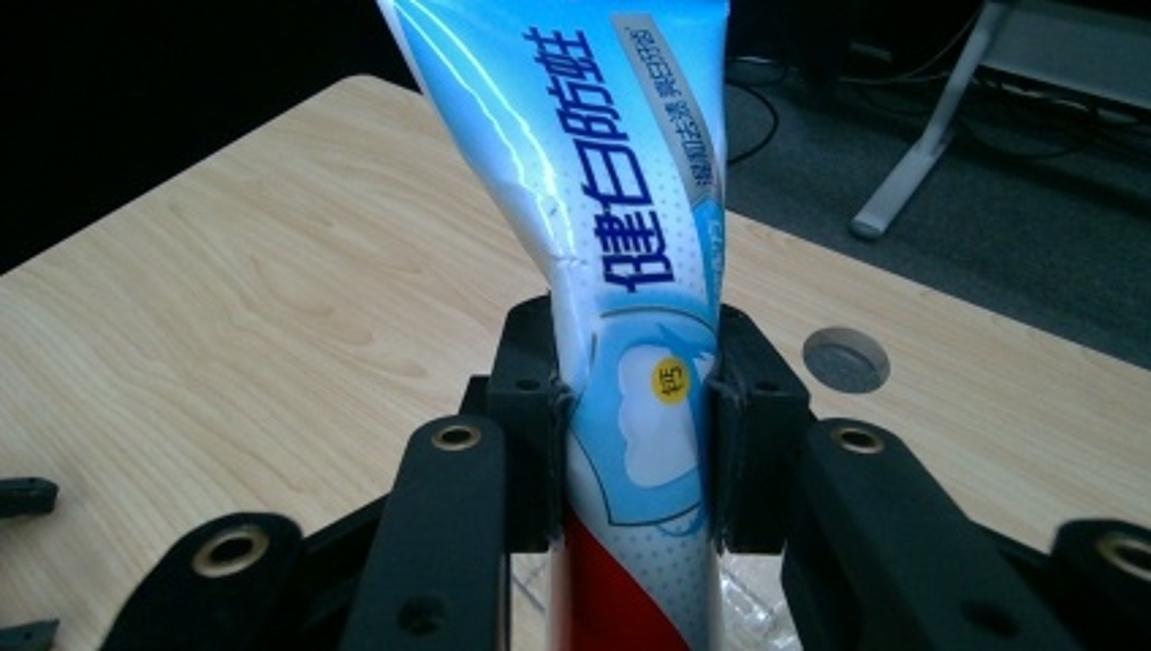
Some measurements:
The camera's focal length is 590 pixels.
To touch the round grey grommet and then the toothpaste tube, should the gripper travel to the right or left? left
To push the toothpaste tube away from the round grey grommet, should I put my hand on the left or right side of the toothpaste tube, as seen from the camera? right
